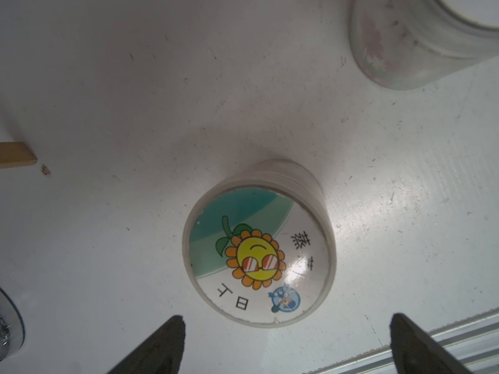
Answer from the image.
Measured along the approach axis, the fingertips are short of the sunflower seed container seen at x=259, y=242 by 0.023 meters.
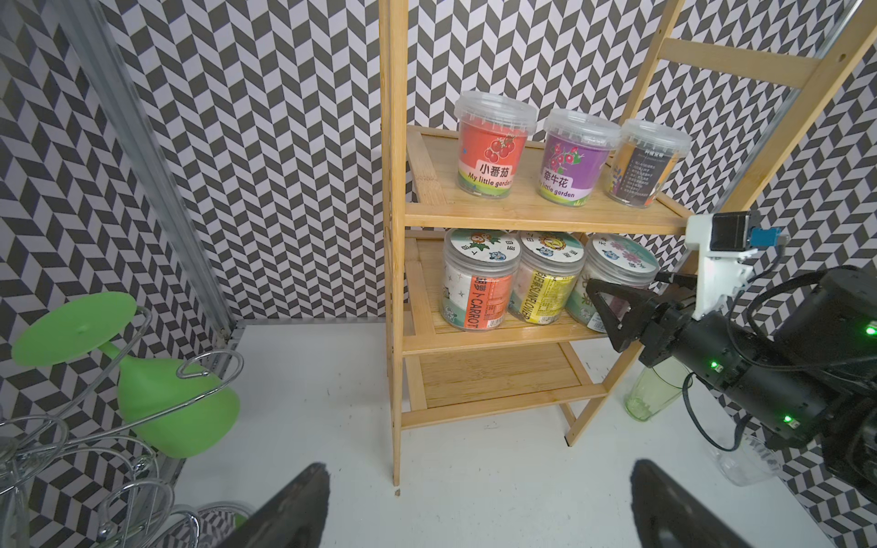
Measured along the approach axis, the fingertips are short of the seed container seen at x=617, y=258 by 0.271 meters.
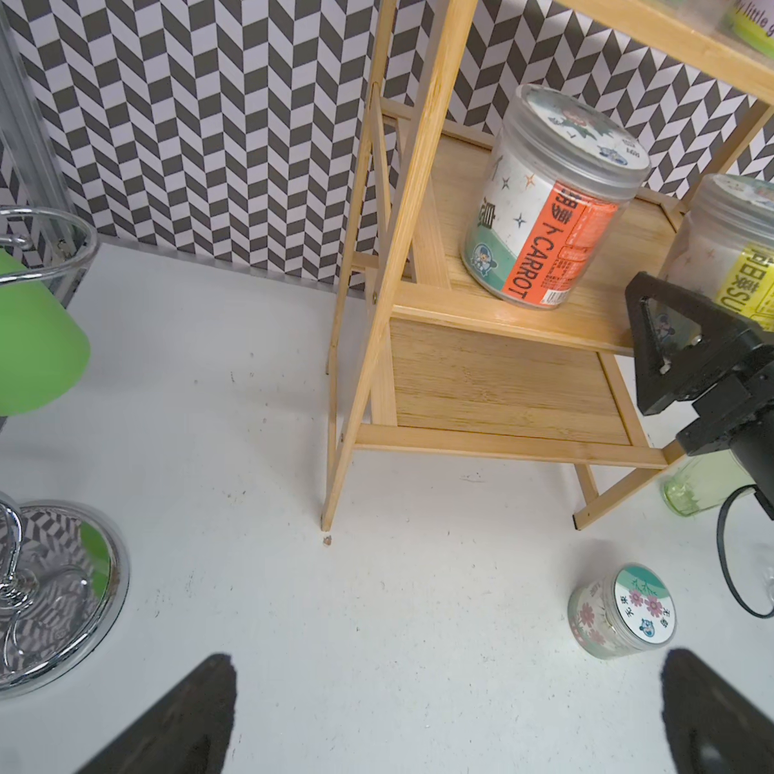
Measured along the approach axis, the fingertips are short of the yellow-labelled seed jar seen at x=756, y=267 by 0.186 meters.
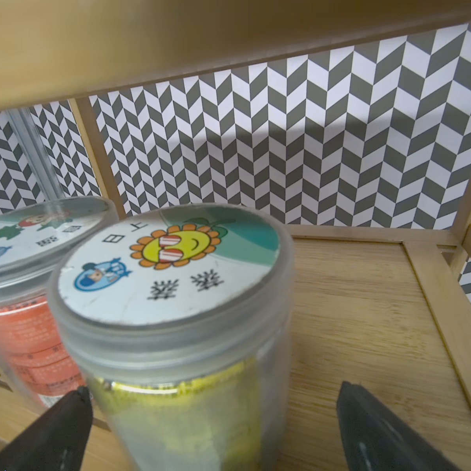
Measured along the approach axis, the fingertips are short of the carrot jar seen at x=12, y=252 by 0.035 meters.
